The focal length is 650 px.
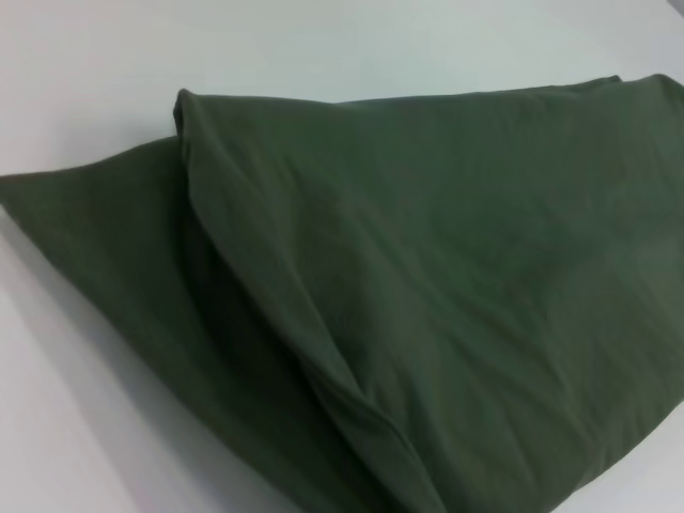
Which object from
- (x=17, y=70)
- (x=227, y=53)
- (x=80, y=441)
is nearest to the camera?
(x=80, y=441)

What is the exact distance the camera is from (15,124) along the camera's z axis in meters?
0.265

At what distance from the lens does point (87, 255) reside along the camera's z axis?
0.784ft

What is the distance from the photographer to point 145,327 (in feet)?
0.770

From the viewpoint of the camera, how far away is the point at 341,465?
236 mm

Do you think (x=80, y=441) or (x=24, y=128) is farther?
(x=24, y=128)

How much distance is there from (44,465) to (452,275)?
188 mm

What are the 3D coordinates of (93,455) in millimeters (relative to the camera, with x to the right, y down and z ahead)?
(-76, 62, 208)

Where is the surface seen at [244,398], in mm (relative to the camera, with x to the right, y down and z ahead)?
(-33, 50, 236)

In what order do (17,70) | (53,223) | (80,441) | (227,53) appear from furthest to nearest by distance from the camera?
(227,53) > (17,70) > (53,223) > (80,441)

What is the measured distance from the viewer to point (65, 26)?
1.022 ft

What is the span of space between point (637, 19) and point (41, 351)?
754mm

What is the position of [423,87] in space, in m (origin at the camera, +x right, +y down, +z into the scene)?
(0.058, -0.115, 0.429)

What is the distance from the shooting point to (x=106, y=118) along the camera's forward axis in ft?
0.942

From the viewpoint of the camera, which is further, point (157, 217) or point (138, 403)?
point (157, 217)

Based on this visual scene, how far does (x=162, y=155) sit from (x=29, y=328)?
91mm

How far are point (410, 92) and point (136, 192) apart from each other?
21.7cm

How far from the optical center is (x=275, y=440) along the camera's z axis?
233 millimetres

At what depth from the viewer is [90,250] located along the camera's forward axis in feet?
0.789

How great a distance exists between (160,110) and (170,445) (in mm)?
159

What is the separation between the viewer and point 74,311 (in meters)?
0.232

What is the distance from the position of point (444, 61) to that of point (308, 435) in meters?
0.317

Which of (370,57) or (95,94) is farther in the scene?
(370,57)
